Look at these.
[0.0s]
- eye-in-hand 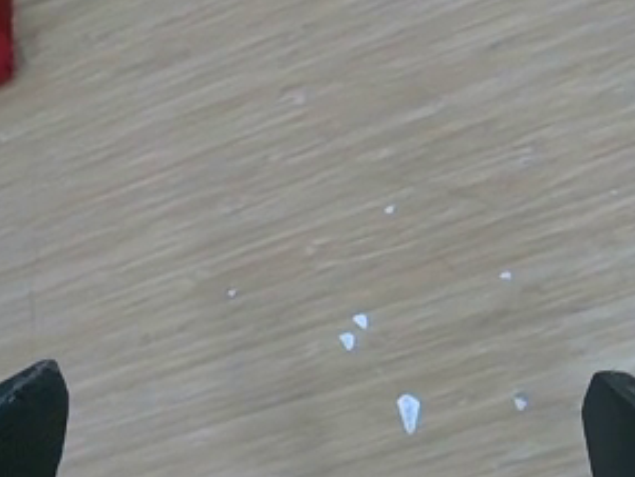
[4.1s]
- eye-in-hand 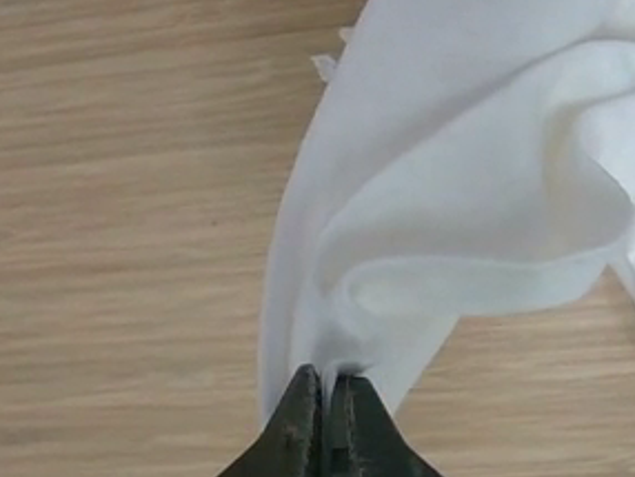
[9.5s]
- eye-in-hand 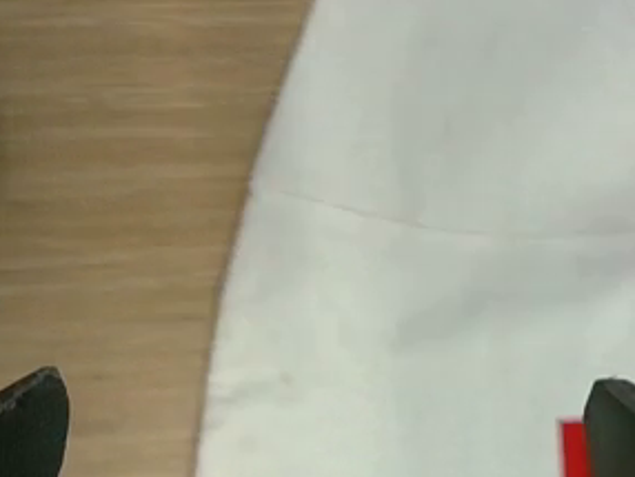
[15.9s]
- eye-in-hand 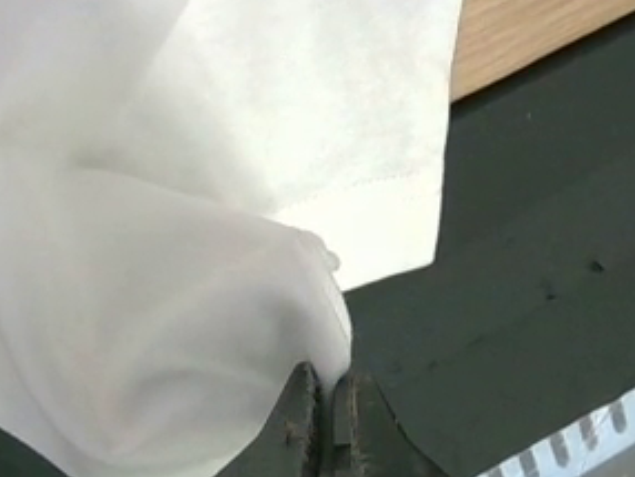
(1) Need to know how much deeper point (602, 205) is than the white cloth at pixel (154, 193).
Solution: It's 5.2 centimetres farther away.
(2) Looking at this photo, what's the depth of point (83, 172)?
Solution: 18.6 centimetres, roughly.
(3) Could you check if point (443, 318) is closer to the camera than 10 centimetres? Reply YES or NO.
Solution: NO
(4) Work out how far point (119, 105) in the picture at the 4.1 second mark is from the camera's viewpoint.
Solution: Estimated at 25.1 centimetres.
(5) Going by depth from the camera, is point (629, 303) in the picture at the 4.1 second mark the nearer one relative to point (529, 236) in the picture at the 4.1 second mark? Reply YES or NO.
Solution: NO
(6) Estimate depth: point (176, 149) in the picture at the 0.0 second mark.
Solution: I'd estimate 42.7 centimetres.
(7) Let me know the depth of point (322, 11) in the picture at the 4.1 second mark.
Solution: Somewhere near 23.4 centimetres.
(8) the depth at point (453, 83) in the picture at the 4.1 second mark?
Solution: The camera is 21.2 centimetres from point (453, 83) in the picture at the 4.1 second mark.
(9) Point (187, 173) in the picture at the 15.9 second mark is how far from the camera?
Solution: Around 19.6 centimetres.
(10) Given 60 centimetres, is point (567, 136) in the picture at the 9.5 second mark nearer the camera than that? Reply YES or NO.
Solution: YES
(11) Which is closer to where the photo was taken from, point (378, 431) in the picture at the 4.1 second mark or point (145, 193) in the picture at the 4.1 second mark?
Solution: I'd say point (378, 431) in the picture at the 4.1 second mark.
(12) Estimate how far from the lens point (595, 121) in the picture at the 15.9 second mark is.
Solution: Its depth is about 22.7 centimetres.
